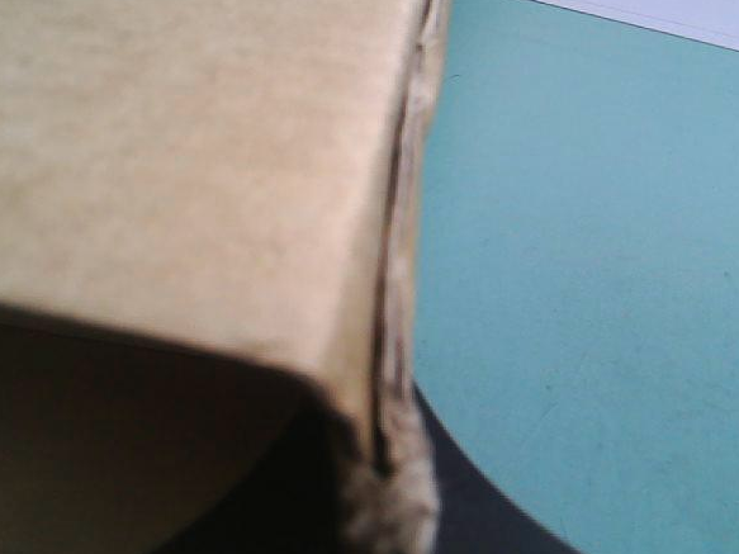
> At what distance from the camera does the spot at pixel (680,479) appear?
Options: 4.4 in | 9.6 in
9.6 in
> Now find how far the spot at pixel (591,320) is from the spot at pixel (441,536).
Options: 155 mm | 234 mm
234 mm
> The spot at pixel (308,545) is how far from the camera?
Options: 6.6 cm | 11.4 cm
6.6 cm
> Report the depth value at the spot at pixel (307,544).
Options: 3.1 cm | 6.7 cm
6.7 cm
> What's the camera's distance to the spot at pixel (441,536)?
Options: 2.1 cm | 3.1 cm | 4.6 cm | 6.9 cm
6.9 cm
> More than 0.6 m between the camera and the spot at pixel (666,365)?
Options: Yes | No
No
